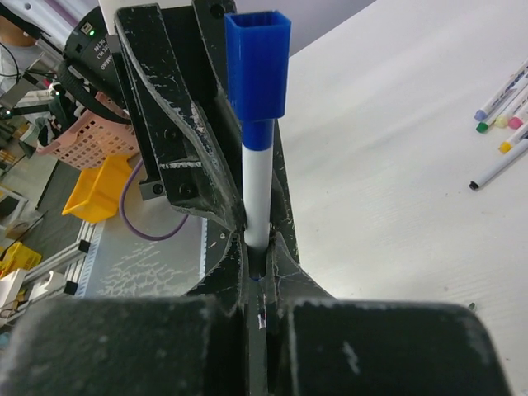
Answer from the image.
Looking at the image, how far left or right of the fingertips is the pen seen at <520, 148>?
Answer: Right by 0.268 metres
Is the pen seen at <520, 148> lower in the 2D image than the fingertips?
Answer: No
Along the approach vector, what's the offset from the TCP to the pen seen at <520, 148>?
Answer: 0.166 metres
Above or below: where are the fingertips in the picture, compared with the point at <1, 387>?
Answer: Above
